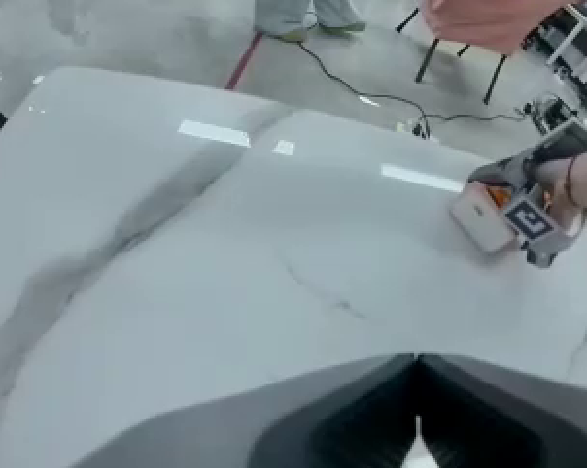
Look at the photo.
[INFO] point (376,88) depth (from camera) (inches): 46.6
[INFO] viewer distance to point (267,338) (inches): 10.7
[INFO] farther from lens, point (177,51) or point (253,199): point (177,51)
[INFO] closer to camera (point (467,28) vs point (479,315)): point (479,315)
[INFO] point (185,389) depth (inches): 9.7
